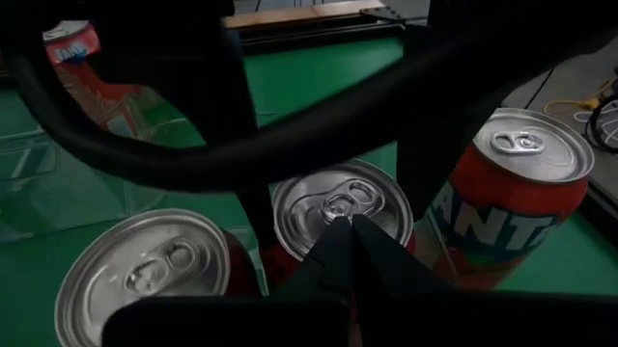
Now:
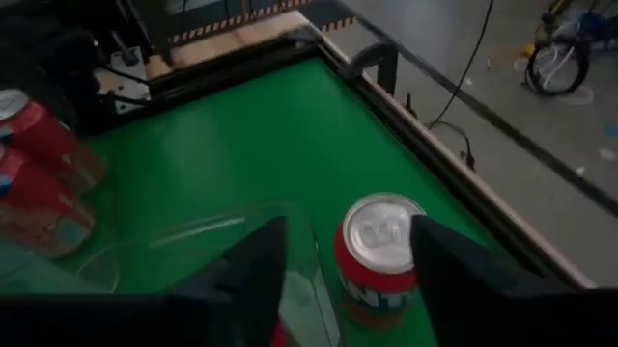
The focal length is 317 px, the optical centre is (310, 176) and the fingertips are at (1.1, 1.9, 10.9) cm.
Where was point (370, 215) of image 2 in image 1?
[508, 127]
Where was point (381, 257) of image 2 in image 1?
[526, 165]
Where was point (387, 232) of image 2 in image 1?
[530, 144]
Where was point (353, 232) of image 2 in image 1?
[484, 139]
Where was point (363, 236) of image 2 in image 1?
[495, 143]
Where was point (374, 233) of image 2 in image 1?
[512, 142]
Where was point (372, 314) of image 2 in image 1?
[472, 266]
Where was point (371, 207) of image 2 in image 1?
[509, 121]
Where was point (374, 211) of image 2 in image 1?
[513, 125]
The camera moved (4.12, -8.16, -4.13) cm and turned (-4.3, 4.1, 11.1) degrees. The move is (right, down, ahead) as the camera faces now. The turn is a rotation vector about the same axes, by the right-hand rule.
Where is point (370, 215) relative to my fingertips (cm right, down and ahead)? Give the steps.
Same point in image 1: (508, 127)
Lens distortion: small
With the camera's turn undone = (508, 127) rotated by (4.3, -4.1, -11.1) degrees = (466, 70)
Parallax in y = 70 - 215 = -145 px
Pixels from centre = 70 - 176 = -106 px
Depth = (focal length · move down - pixels from centre · move ahead) / parallax = (317 · (-8.16) - (-106) · (-4.13)) / (-145) = (-2586.72 - 437.78) / (-145) = -3024.5 / (-145) = 20.9 cm
Right of the camera = (x - centre x) · depth / focal length = (370 - 310) · 20.9 / 317 = 4.0 cm
Down from the camera = (y - centre y) · depth / focal length = (215 - 176) · 20.9 / 317 = 2.6 cm
Offset = (right, down, depth) - fingertips = (4.0, 2.6, 20.9) - (1.1, 1.9, 10.9) = (2.9, 0.7, 10.0) cm
Between the fingers? no
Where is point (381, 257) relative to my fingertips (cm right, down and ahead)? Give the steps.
Same point in image 1: (526, 165)
Lens distortion: small
With the camera's turn undone = (526, 165) rotated by (4.3, -4.1, -11.1) degrees = (488, 104)
Parallax in y = 104 - 257 = -153 px
Pixels from centre = 104 - 176 = -72 px
Depth = (focal length · move down - pixels from centre · move ahead) / parallax = (317 · (-8.16) - (-72) · (-4.13)) / (-153) = (-2586.72 - 297.36) / (-153) = -2884.08 / (-153) = 18.9 cm
Right of the camera = (x - centre x) · depth / focal length = (381 - 310) · 18.9 / 317 = 4.2 cm
Down from the camera = (y - centre y) · depth / focal length = (257 - 176) · 18.9 / 317 = 4.8 cm
Offset = (right, down, depth) - fingertips = (4.2, 4.8, 18.9) - (1.1, 1.9, 10.9) = (3.1, 2.9, 8.0) cm
Between the fingers? no
